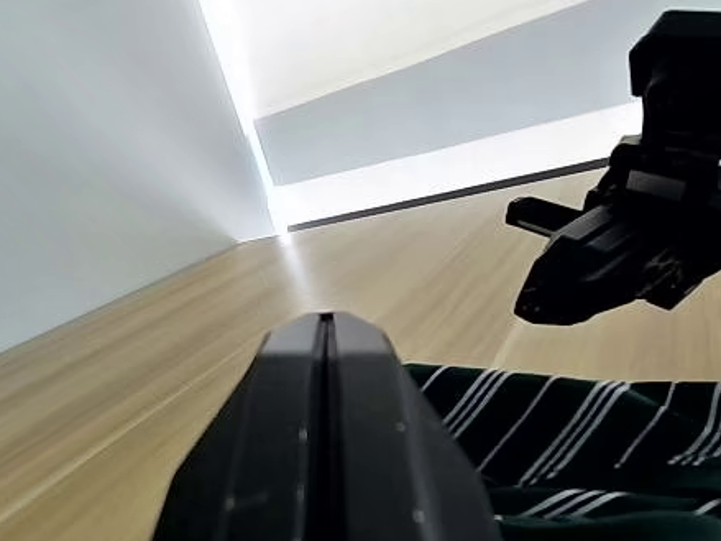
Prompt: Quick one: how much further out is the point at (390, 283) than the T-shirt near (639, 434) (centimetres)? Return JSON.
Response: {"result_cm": 30.5}

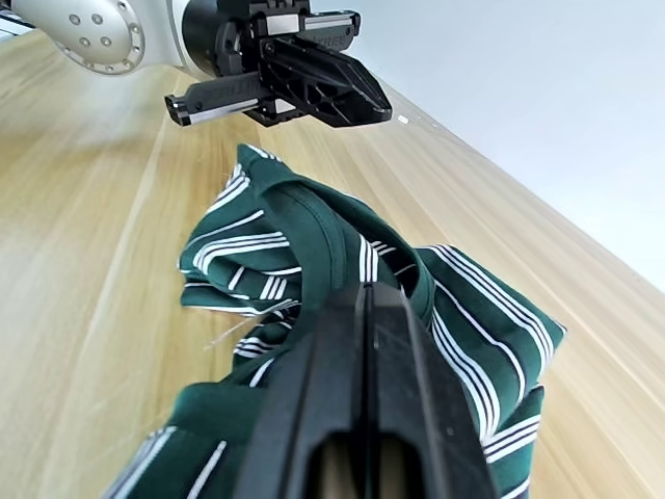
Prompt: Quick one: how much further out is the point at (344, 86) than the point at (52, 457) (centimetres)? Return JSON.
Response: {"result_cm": 5.9}

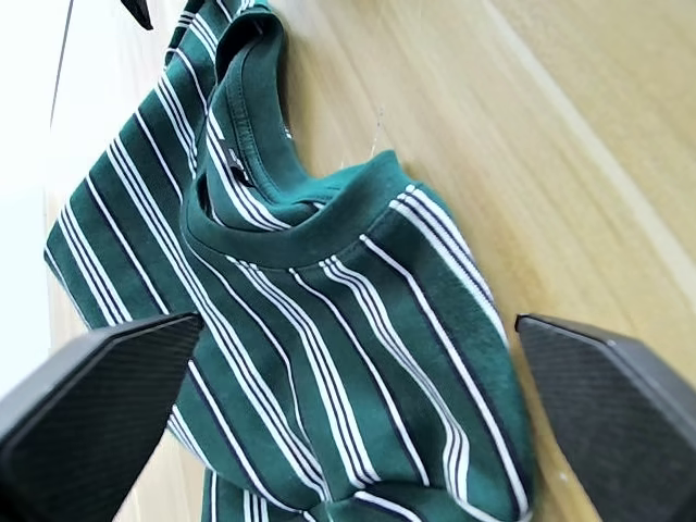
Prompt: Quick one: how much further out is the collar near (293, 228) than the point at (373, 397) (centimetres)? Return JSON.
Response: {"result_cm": 3.0}

